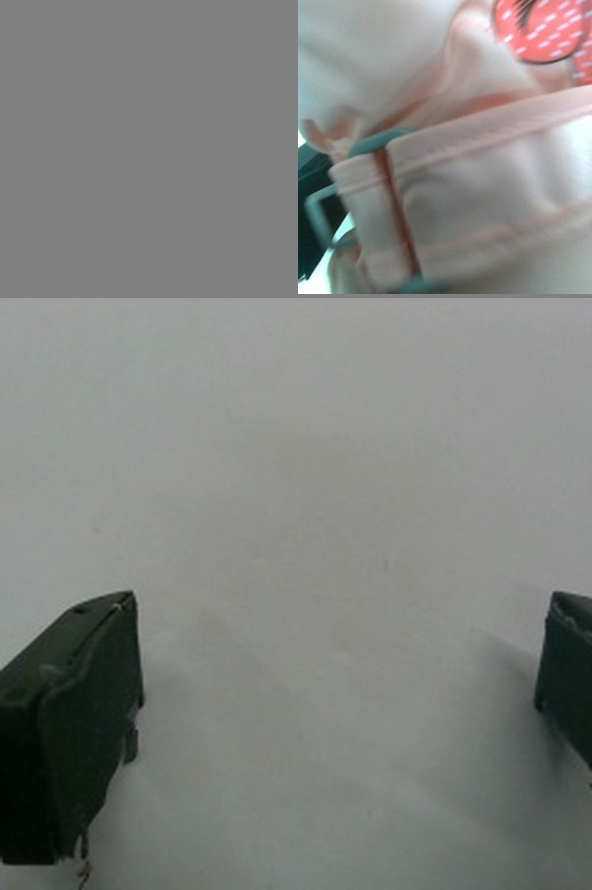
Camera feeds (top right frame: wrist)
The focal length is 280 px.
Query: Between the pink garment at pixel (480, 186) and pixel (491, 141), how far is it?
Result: 0.006m
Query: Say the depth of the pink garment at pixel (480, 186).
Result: 0.034m
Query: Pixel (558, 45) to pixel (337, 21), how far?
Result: 0.036m
